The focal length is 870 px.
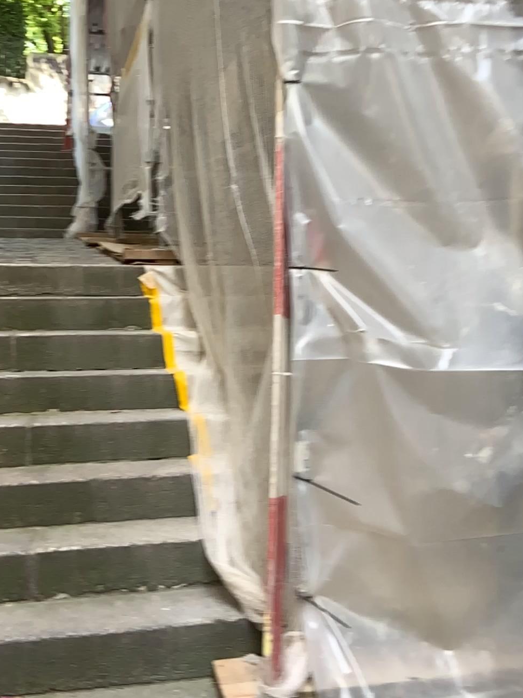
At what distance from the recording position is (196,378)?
149 inches

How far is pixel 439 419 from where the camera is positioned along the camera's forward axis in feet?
7.80

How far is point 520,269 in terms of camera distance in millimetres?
2441

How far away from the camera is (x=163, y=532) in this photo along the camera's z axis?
3.00 meters

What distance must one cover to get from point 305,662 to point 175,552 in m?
0.73

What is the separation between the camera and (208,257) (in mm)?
3589

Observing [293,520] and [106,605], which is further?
[106,605]

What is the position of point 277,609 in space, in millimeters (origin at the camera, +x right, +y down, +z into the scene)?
(41, 685, 2312)

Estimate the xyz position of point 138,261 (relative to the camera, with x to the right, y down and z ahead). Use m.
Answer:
(-0.67, -0.48, 4.80)

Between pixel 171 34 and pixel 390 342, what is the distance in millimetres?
2568

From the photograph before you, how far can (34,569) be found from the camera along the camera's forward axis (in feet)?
9.25

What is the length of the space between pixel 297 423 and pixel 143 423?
4.03ft

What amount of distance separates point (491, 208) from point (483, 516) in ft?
2.83

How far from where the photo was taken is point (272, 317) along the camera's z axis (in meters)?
2.56

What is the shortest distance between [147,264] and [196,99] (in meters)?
1.24

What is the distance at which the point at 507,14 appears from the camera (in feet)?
7.96

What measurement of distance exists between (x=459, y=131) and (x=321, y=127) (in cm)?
40

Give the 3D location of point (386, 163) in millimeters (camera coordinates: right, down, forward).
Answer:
(356, -528, 2450)

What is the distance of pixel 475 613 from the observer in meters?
2.41
